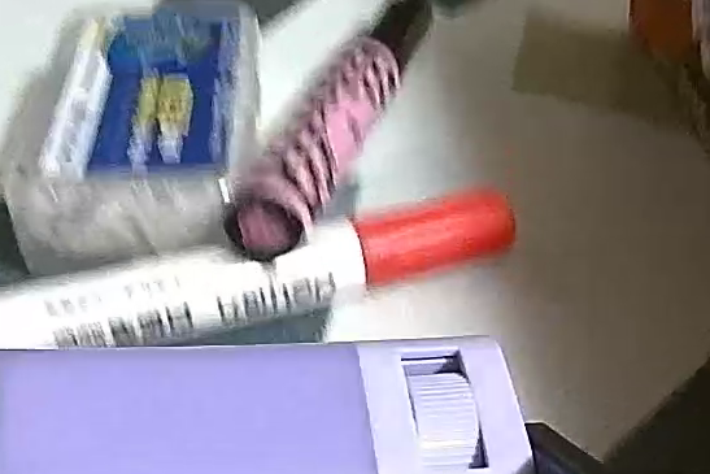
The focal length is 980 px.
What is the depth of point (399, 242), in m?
0.20
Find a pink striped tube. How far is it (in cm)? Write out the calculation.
Pixel: (322, 146)
Edge pixels: (298, 102), (363, 149)
Span in pixels = sqrt((363 - 298)^2 + (149 - 102)^2) = 80 px
Physical span: about 1.8 cm
Distance from the camera = focal length * physical span / span in pixels = 980 * 1.8 / 80 = 22.1 cm
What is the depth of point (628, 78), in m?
0.27
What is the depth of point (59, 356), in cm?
13.9
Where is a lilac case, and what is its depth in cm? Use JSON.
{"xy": [231, 457], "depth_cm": 12.7}
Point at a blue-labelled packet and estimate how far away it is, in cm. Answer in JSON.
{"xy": [147, 133], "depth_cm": 21.2}
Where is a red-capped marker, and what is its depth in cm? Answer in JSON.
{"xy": [179, 301], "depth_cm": 18.8}
